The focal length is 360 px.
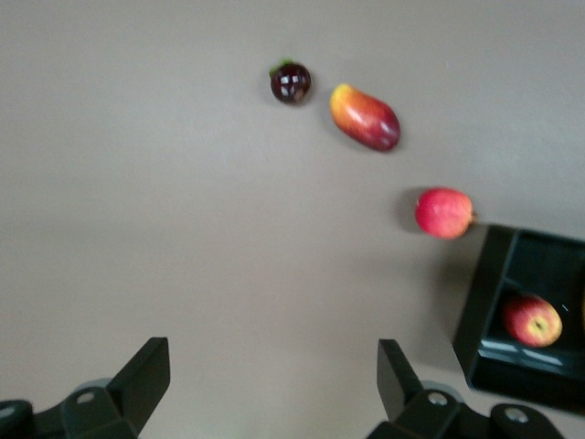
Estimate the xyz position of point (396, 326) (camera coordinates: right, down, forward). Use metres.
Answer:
(0.173, 0.177, 0.606)

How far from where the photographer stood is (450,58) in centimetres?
52.9

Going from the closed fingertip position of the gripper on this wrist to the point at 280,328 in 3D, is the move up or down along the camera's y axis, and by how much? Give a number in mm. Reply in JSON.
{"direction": "down", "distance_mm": 126}

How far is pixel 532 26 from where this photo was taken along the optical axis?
1.670 ft

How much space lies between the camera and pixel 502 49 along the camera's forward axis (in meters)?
0.518

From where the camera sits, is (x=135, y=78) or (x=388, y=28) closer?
(x=388, y=28)

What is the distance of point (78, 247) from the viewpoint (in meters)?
0.656

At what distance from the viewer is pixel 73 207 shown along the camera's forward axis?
644mm

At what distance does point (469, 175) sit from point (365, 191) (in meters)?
0.163

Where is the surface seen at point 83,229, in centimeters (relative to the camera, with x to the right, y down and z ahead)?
(-39.1, 1.0, 64.9)

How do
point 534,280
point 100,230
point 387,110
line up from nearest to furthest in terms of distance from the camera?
point 387,110
point 534,280
point 100,230

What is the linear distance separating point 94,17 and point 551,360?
949 millimetres

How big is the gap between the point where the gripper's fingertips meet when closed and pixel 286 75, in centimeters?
44.5

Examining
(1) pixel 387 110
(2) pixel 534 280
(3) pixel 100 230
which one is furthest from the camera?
(3) pixel 100 230

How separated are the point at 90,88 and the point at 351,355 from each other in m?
0.650

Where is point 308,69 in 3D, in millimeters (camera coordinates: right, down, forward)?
(20, -243, 556)

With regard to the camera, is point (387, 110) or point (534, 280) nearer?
point (387, 110)

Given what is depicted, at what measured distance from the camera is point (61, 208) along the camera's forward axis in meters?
0.647

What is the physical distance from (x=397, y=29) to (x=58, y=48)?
56.4cm

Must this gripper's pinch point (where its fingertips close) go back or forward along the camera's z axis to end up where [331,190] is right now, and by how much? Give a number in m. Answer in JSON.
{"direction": "forward", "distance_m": 0.418}

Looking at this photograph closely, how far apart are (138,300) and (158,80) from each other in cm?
39.5

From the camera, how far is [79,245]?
655 millimetres

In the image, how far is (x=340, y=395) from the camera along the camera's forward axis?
639 millimetres

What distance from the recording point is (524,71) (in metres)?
0.519

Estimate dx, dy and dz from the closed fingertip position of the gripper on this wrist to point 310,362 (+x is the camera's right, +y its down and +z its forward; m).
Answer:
(0.037, 0.188, 0.472)

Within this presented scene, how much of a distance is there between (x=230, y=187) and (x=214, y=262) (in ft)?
0.449

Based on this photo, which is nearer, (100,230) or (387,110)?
(387,110)
